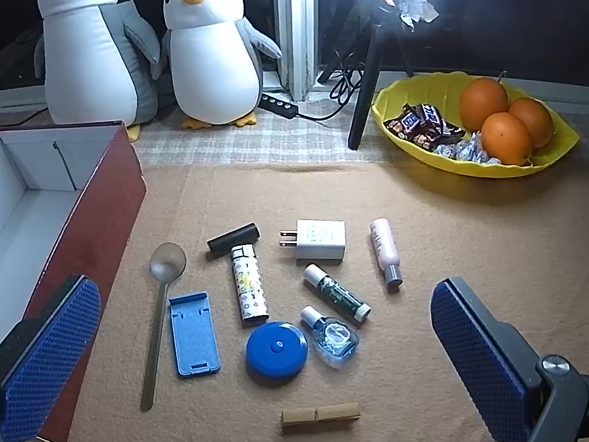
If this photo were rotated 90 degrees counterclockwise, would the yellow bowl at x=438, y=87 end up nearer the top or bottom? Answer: top
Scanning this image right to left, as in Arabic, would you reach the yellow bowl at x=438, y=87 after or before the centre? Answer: before
